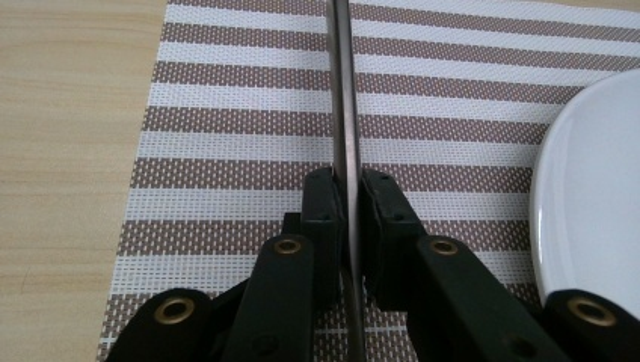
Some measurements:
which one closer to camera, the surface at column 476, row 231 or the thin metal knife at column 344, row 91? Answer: the thin metal knife at column 344, row 91
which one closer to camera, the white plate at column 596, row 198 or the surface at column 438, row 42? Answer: the white plate at column 596, row 198
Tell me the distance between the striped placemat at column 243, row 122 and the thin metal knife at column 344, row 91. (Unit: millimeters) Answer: approximately 46 millimeters
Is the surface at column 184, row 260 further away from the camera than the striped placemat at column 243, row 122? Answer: no
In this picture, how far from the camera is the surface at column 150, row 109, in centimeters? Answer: approximately 12.3 centimeters
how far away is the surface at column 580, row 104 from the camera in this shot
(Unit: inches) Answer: approximately 5.0 inches
